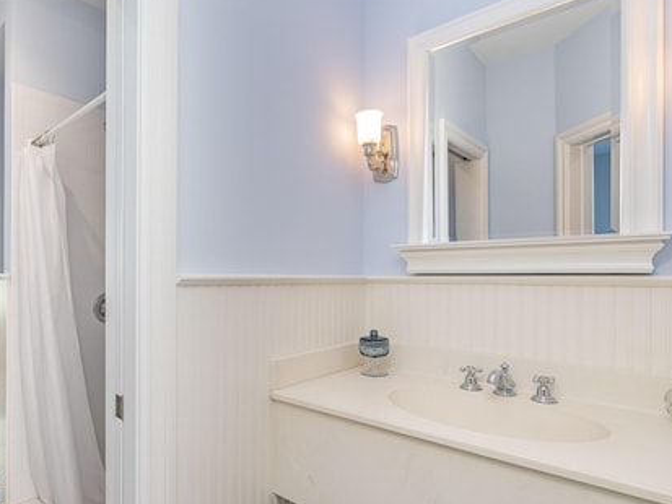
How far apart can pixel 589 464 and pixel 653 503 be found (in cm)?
10

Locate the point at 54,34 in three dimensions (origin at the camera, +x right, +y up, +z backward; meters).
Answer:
(-1.42, 1.09, -1.97)

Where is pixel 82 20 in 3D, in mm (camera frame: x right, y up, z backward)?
(-1340, 1208, -2080)

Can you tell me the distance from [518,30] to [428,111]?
1.15 ft

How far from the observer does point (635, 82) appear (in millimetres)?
1294

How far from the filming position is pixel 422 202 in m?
1.60

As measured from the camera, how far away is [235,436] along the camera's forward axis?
109 cm

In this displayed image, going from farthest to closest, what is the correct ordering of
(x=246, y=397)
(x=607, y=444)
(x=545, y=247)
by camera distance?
1. (x=545, y=247)
2. (x=246, y=397)
3. (x=607, y=444)

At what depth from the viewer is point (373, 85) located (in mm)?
1760

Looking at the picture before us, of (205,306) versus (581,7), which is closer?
(205,306)

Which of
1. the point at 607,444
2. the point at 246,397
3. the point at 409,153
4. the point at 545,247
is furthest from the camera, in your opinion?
the point at 409,153

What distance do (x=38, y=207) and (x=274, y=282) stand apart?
1.28 metres

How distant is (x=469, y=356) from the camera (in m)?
1.48

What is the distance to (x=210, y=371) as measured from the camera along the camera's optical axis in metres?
1.04

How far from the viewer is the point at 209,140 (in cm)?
112

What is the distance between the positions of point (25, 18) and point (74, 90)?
1.13 feet

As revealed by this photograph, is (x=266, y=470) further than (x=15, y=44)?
No

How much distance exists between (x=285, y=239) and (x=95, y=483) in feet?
5.14

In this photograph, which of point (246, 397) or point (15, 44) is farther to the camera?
point (15, 44)

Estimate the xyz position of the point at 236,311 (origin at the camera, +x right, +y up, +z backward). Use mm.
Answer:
(-289, -171, -1130)

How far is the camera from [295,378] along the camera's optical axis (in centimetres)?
130

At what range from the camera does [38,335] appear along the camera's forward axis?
1.67 meters

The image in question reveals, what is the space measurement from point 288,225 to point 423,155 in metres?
0.60
